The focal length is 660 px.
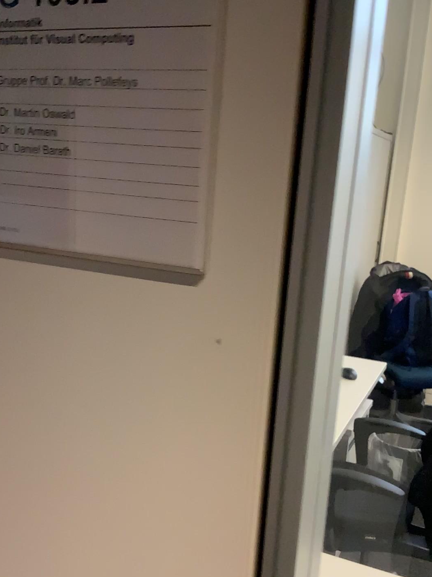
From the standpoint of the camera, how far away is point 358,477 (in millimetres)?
2054

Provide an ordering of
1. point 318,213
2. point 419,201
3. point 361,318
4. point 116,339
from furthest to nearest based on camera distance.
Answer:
point 419,201
point 361,318
point 116,339
point 318,213

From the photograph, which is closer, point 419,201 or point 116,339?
point 116,339

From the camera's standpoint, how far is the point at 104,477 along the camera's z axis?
51 cm

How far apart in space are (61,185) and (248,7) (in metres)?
0.19

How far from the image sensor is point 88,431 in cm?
51

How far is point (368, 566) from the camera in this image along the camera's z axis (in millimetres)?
1841

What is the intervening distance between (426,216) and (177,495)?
438 cm

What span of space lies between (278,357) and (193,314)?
7 centimetres

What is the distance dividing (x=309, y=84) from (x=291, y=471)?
0.84 ft

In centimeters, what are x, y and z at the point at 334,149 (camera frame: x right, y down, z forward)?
(7, -9, 41)

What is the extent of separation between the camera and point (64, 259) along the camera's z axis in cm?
51

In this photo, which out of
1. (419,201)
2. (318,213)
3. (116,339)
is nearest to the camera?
(318,213)

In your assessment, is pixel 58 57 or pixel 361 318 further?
pixel 361 318

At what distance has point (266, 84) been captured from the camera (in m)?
0.43

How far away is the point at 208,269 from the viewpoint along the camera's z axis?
45 cm

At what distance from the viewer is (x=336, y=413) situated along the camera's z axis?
40.9 inches

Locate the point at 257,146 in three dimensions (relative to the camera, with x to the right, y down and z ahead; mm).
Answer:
(27, -93, 434)

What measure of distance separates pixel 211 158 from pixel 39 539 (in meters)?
0.35

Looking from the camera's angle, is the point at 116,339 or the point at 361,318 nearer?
the point at 116,339

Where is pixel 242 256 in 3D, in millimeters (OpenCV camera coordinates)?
(18, -21, 444)

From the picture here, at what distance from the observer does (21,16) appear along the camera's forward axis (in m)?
0.50

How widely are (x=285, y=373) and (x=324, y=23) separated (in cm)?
22
